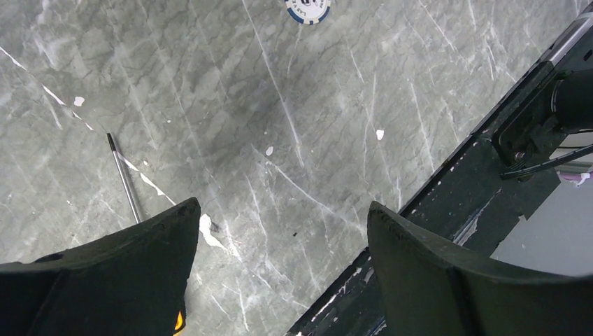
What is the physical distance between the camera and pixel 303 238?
0.899ft

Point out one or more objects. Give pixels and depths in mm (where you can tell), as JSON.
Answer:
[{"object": "loose chip", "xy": [308, 8]}, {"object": "black frame rail", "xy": [489, 175], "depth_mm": 326}]

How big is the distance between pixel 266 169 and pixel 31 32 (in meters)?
0.187

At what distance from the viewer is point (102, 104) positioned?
0.712ft

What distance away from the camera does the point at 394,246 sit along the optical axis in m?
0.106

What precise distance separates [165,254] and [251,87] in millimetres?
169

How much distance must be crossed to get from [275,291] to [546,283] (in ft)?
0.832

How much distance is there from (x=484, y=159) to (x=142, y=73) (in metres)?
0.338

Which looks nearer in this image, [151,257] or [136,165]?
[151,257]

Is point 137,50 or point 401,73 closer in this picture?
point 137,50

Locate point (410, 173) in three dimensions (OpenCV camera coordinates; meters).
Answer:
(0.114, 0.003, 0.299)

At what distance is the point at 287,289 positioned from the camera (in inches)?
10.85

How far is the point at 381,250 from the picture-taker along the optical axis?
0.122 m

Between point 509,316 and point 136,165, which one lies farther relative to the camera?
point 136,165

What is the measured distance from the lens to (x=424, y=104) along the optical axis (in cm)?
29.5

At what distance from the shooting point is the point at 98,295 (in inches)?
2.82

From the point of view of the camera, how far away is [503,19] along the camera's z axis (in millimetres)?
312

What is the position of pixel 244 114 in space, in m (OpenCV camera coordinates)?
(-0.042, -0.045, 0.247)
